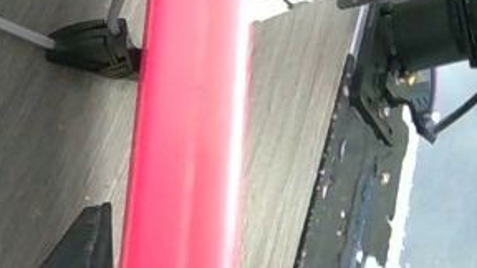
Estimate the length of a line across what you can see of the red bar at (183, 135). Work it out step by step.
Physical size ≈ 1.0 cm
Edges: (135, 131), (242, 140)
Size in pixels = √((242 - 135)² + (140 - 131)²) = 107 px
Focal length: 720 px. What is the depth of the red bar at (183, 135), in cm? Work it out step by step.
Depth = focal length × physical size / size in pixels = 720 × 1.0 / 107 = 6.7 cm
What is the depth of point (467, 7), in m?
0.577
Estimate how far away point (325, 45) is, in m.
0.559
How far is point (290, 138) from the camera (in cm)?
49.7
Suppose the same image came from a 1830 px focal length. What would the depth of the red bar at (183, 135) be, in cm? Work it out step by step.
Depth = focal length × physical size / size in pixels = 1830 × 1.0 / 107 = 17.1 cm
